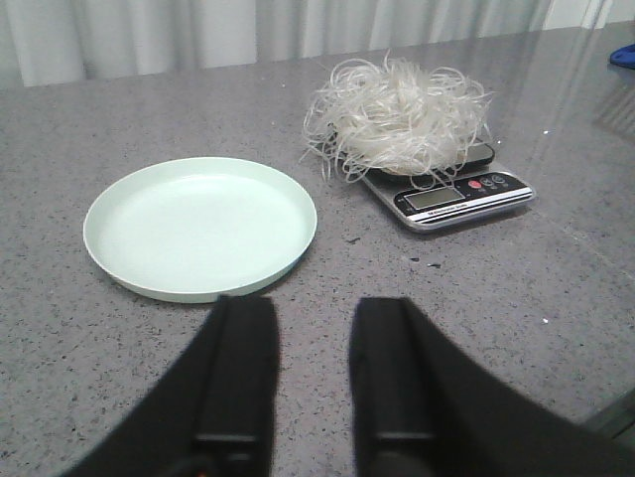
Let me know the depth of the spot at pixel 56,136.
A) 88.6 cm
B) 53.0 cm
B)
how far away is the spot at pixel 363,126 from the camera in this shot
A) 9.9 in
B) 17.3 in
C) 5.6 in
B)
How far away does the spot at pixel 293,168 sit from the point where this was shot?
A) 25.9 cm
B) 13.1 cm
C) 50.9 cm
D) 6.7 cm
C)
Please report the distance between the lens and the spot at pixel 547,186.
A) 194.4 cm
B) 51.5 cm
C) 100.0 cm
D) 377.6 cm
B)
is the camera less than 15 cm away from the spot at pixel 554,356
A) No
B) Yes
A)
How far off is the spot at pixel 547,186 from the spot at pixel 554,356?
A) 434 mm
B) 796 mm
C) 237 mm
C)
